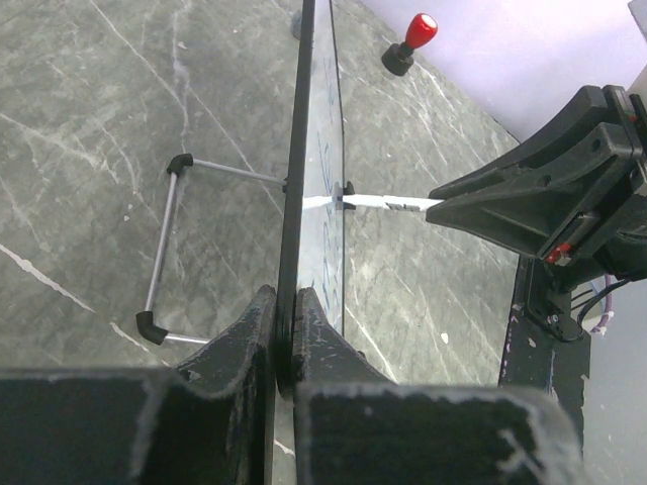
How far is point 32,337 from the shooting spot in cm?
25.3

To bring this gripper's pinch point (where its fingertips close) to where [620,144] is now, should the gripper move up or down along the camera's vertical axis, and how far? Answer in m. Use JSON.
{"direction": "up", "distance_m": 0.068}

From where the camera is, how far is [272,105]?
0.453 metres

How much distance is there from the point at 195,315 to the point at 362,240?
184 mm

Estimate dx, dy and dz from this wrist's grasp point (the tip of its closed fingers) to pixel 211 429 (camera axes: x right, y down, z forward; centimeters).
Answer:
(-0.1, 0.2, -10.2)

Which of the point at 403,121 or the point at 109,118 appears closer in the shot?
the point at 109,118

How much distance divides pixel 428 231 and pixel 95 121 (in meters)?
0.342

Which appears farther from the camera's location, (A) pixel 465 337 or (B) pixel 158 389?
(A) pixel 465 337

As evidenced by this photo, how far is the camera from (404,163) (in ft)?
1.723

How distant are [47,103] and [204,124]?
12.5 centimetres

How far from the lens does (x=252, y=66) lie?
466mm

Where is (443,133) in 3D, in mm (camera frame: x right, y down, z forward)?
(163, -148, 601)

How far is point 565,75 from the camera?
679 mm

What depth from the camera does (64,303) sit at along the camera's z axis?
27.0 cm

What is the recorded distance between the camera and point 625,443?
48.6 cm

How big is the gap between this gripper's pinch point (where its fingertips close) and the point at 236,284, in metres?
0.199

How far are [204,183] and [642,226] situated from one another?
30.9cm

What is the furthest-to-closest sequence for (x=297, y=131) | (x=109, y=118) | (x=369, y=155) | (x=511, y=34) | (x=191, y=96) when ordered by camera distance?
(x=511, y=34) → (x=369, y=155) → (x=191, y=96) → (x=109, y=118) → (x=297, y=131)

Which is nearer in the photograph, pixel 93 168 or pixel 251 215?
pixel 93 168

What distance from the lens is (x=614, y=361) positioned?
21.52 inches

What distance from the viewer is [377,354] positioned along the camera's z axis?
37.7 cm

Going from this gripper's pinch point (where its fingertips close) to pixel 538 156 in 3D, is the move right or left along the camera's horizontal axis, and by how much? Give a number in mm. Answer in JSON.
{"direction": "right", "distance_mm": 145}

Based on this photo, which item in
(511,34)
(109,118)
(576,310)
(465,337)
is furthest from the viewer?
(511,34)

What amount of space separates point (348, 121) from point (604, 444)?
447mm

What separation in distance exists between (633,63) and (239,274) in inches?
25.67

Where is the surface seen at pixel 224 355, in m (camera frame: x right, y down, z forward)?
(-0.020, 0.023, 0.088)

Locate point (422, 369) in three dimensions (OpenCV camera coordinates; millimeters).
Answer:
(88, 114, 394)
